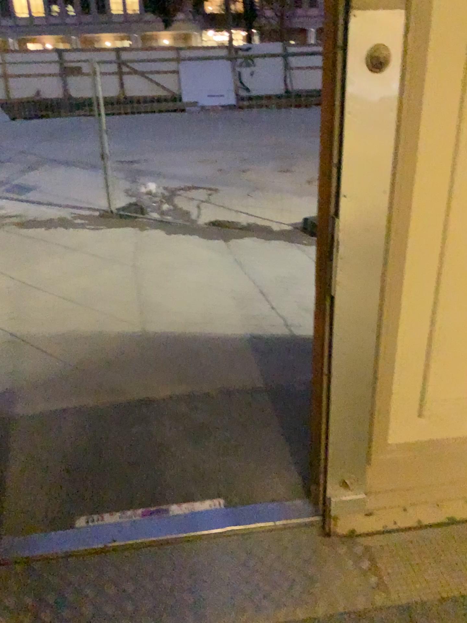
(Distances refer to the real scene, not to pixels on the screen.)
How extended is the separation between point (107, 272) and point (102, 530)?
311 cm

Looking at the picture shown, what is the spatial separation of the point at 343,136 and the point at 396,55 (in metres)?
0.21

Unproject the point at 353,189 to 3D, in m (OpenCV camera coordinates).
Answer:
(0.31, -0.30, 1.33)

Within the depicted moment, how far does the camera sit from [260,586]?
1.64 metres

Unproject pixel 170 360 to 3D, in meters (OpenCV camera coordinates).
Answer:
(-0.36, 0.32, 2.96)

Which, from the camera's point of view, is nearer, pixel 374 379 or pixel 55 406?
pixel 374 379

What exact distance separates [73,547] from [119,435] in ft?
2.01

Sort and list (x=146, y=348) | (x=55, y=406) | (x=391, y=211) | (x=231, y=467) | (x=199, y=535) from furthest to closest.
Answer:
(x=146, y=348) > (x=55, y=406) > (x=231, y=467) > (x=199, y=535) > (x=391, y=211)

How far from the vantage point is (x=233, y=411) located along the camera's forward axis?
245 cm

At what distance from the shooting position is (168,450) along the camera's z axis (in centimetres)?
220

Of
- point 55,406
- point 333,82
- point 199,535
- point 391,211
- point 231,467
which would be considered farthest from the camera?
point 55,406

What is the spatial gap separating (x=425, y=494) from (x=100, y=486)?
1.21 metres

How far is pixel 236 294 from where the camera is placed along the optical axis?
12.9ft

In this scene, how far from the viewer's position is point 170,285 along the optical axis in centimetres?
423

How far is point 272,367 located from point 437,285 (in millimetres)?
1437

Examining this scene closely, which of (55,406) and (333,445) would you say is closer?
(333,445)

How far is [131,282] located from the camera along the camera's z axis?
4348 millimetres

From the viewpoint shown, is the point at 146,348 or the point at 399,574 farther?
the point at 146,348

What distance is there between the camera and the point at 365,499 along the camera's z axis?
1774mm

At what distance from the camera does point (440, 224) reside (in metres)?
1.41

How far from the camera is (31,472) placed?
6.90 feet

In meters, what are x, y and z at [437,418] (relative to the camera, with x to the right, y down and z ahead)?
(0.67, 0.37, 1.69)

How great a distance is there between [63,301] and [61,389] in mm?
1443
